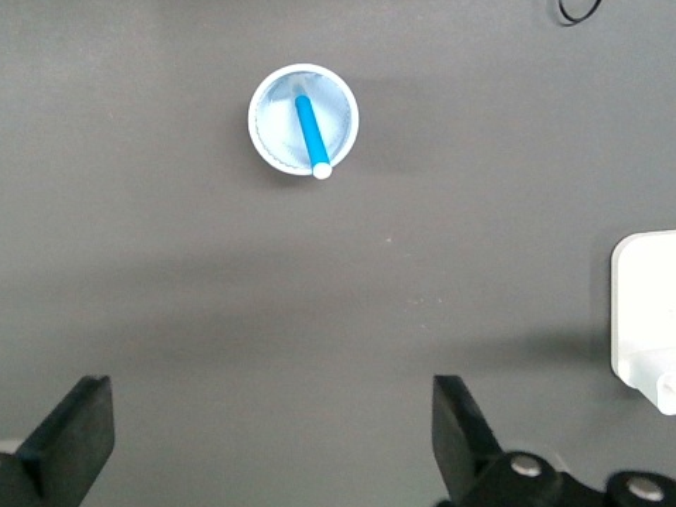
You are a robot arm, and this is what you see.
aligned with the blue marker within 1.3 inches? True or false? Answer: false
Quick check: fingertips to the blue marker, along the approach axis, how far, in inches? Just the number. Answer: 11.1
